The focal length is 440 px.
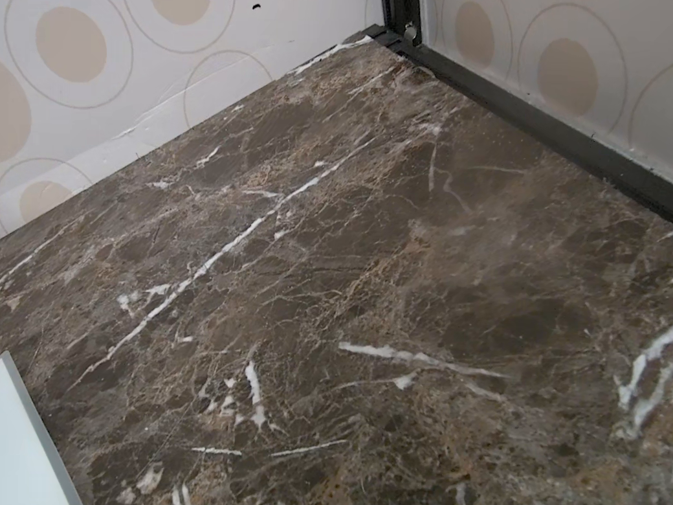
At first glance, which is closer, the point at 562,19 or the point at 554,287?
the point at 554,287

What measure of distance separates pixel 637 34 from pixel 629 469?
10.20 inches

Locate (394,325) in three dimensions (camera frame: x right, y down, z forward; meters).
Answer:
(0.031, 0.039, 0.242)

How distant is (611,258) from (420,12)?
1.190 feet

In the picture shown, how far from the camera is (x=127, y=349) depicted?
0.898ft

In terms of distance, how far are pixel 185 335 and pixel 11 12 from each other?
315 millimetres

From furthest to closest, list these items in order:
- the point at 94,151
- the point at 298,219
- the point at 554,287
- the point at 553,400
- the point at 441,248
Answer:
the point at 94,151 → the point at 298,219 → the point at 441,248 → the point at 554,287 → the point at 553,400

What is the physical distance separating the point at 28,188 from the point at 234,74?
244 millimetres

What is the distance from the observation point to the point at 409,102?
37.2cm

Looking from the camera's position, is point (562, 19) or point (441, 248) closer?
point (441, 248)

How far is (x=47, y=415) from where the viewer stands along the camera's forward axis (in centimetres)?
25.6

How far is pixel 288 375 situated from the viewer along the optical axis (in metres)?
0.235

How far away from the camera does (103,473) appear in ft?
0.732

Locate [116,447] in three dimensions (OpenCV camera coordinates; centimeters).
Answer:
(-12.8, 10.6, 23.1)

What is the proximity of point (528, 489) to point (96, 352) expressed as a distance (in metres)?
0.266

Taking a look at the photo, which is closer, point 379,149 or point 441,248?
point 441,248

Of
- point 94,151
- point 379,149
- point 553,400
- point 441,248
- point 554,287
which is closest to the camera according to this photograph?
point 553,400

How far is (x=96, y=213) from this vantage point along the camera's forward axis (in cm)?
39.0

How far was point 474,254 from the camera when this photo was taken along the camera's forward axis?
0.261 m

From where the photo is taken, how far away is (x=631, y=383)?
0.652 feet

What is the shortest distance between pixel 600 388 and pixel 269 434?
156mm

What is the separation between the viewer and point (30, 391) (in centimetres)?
27.1

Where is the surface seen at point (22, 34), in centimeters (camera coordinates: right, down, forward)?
(-27.7, -17.7, 37.7)
